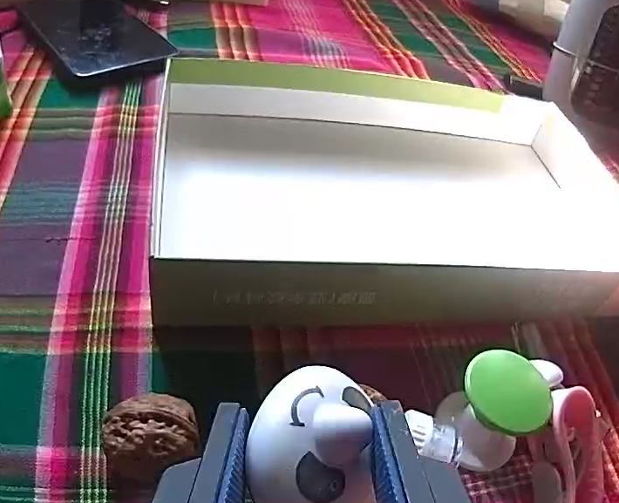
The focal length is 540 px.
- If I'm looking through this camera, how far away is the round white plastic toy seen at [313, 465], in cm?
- 10.8 centimetres
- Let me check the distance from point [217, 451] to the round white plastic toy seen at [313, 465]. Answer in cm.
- 2.2 centimetres
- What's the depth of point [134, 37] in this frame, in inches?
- 13.0 inches
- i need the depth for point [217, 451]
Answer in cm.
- 9.7 centimetres
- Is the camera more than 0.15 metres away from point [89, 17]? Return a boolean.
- true
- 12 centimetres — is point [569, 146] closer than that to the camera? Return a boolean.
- false
